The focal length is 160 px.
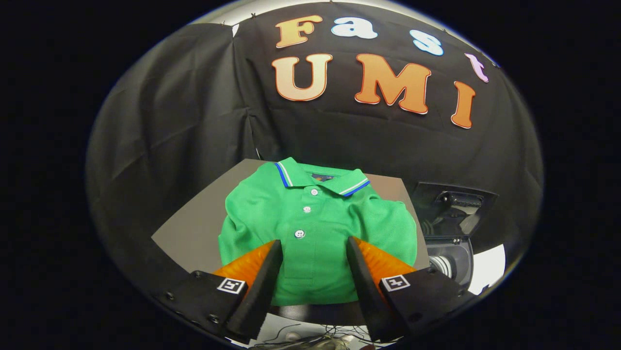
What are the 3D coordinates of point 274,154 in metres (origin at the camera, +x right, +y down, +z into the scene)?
(-0.284, -0.224, 1.096)

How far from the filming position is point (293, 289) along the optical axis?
0.338 ft

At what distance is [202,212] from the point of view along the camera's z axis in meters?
0.23

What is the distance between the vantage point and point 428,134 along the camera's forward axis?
2.125ft

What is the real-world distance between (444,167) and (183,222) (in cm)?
113.5

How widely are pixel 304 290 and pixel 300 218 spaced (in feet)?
0.29

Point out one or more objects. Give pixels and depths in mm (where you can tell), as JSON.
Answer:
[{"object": "table", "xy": [194, 228], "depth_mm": 193}, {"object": "washer", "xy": [449, 228]}, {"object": "shirt", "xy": [310, 228], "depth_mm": 160}]

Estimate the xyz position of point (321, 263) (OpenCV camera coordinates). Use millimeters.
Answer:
(7, 85, 126)

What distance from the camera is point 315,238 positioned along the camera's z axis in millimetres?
149

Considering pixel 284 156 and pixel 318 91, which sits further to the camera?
pixel 284 156

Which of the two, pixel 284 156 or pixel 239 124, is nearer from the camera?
pixel 239 124

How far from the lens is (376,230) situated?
153mm

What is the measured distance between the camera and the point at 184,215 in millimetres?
213

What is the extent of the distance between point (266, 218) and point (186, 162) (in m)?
0.74

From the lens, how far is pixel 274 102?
32.48 inches

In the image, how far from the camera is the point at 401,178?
33.42 inches

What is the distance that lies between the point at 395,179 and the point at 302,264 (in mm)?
297

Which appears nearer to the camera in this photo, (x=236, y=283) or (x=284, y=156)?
(x=236, y=283)
